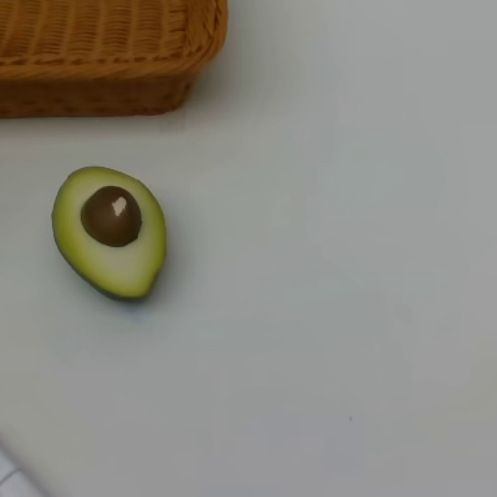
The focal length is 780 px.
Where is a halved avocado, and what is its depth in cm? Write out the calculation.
Position in the image: (109, 224)
Edges: (55, 204), (163, 258)
Apparent size = sqrt((163 - 55)**2 + (258 - 204)**2) = 121 px
Real size ~ 7.1 cm
Distance = focal length * real size / apparent size = 780 * 7.1 / 121 = 45.8 cm
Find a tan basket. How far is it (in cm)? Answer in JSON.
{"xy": [103, 9], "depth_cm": 66.2}
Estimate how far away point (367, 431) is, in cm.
39.3
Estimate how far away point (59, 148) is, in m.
0.551
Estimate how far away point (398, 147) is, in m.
0.528
